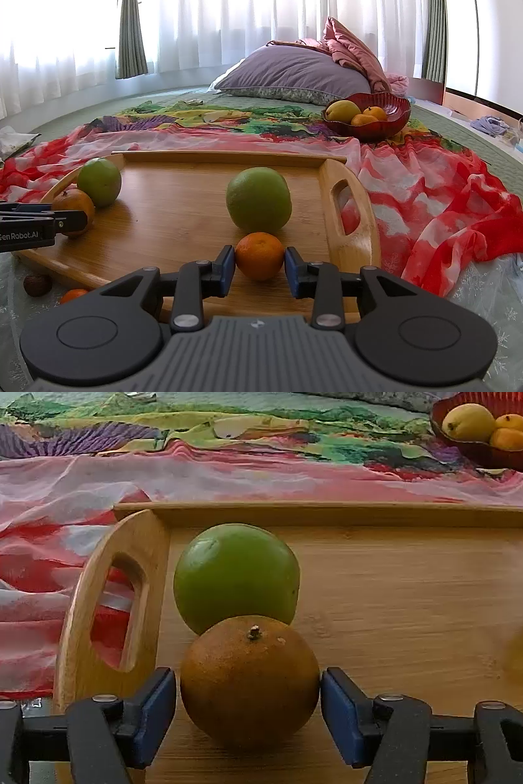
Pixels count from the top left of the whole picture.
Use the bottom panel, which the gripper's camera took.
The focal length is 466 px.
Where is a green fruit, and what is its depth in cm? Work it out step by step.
Location: (235, 577)
Opposite edges: (172, 584), (300, 568)
Span in the image = √((300 - 172)² + (584 - 568)²) = 129 px
Physical span ≈ 5.8 cm
Depth = focal length × physical span / span in the image = 466 × 5.8 / 129 = 21.0 cm
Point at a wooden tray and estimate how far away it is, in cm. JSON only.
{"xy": [410, 608], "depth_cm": 25.6}
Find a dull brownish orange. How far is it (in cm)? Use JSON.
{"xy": [249, 683], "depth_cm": 14.9}
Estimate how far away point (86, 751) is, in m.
0.077
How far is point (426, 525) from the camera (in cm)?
34.7
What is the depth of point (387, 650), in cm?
22.5
